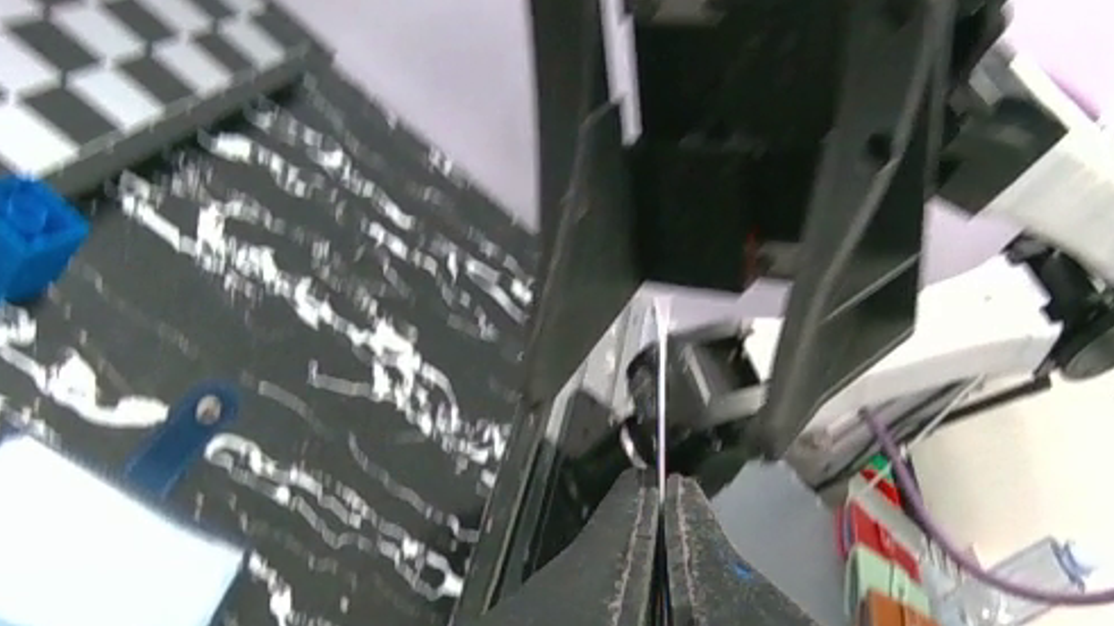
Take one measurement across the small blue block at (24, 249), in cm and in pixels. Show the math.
Actual span ≈ 5.0 cm
Endpoints: (24, 180), (24, 300)
Apparent span = 300 - 180 = 120 px
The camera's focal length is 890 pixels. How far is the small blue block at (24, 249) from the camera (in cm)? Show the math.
Depth = focal length × actual span / apparent span = 890 × 5.0 / 120 = 37.1 cm
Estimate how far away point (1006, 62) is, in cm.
36.9
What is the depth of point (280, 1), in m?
0.674
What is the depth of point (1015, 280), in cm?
54.7
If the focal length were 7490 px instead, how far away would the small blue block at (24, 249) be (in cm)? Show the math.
Depth = focal length × actual span / apparent span = 7490 × 5.0 / 120 = 312.1 cm
